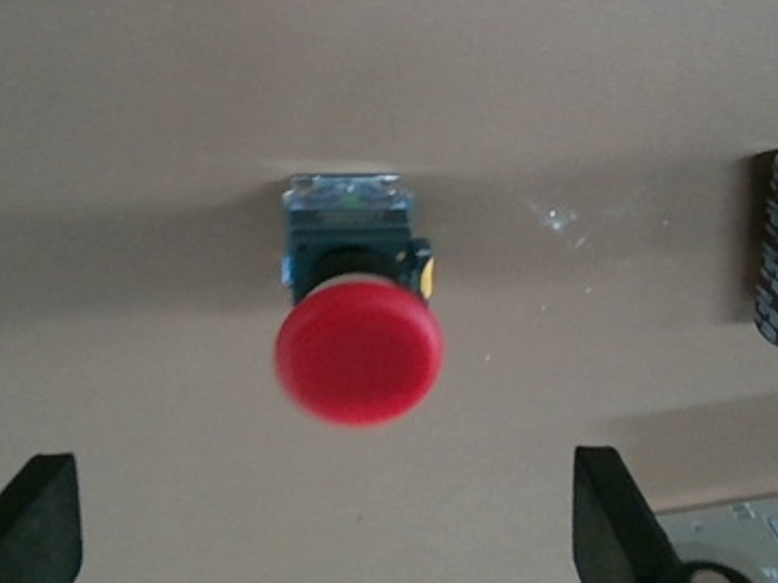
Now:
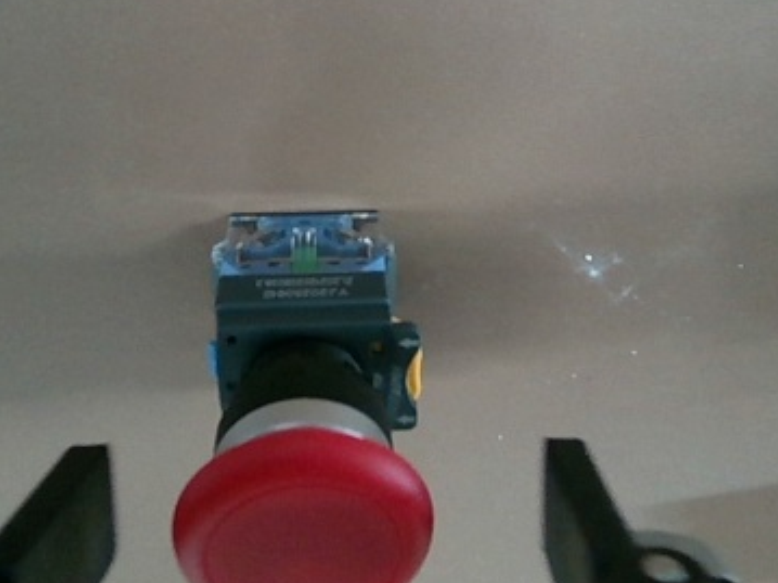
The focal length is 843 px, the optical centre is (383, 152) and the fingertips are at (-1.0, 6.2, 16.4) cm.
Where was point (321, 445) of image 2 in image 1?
[373, 291]
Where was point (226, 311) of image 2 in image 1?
[298, 230]
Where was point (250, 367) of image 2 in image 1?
[317, 264]
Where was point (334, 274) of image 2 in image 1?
[371, 209]
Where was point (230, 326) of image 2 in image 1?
[302, 239]
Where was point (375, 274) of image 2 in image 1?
[400, 210]
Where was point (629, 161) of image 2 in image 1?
[580, 140]
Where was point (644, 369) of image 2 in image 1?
[596, 304]
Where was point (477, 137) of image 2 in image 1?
[471, 121]
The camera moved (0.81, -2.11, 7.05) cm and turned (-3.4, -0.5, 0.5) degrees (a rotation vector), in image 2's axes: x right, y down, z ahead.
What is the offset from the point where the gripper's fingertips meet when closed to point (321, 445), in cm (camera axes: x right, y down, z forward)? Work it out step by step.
Match in image 1: (373, 291)
Lens distortion: small
Without the rotation = (373, 291) rotated by (3.4, 0.5, -0.5) degrees = (381, 240)
Shift in y = 240 - 445 = -205 px
Pixels from centre = 240 - 152 = 88 px
Depth = (focal length * move down - pixels from centre * move ahead) / shift = (843 * (-2.11) - 88 * 7.05) / (-205) = (-1778.73 - 620.4) / (-205) = -2399.13 / (-205) = 11.7 cm
Right of the camera = (x - centre x) * depth / focal length = (321 - 383) * 11.7 / 843 = -0.9 cm
Down from the camera = (y - centre y) * depth / focal length = (445 - 152) * 11.7 / 843 = 4.1 cm
From the fingertips = (right, down, depth) - fingertips = (-0.9, 4.1, 11.7) - (-1.0, 6.2, 16.4) = (0.1, -2.1, -4.7) cm
Between the fingers? no
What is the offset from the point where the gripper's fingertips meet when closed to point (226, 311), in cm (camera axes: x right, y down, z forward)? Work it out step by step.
Match in image 1: (298, 230)
Lens distortion: small
Without the rotation = (298, 230) rotated by (3.4, 0.5, -0.5) degrees = (306, 180)
Shift in y = 180 - 311 = -131 px
Pixels from centre = 180 - 152 = 28 px
Depth = (focal length * move down - pixels from centre * move ahead) / shift = (843 * (-2.11) - 28 * 7.05) / (-131) = (-1778.73 - 197.4) / (-131) = -1976.13 / (-131) = 15.1 cm
Right of the camera = (x - centre x) * depth / focal length = (226 - 383) * 15.1 / 843 = -2.8 cm
Down from the camera = (y - centre y) * depth / focal length = (311 - 152) * 15.1 / 843 = 2.8 cm
From the fingertips = (right, down, depth) - fingertips = (-2.8, 2.8, 15.1) - (-1.0, 6.2, 16.4) = (-1.8, -3.4, -1.3) cm
Between the fingers? no
